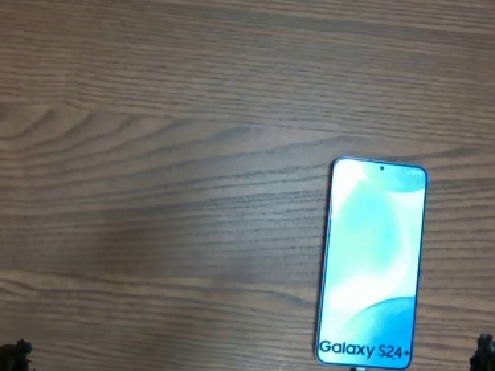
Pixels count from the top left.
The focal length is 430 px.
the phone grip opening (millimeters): 74
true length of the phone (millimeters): 156
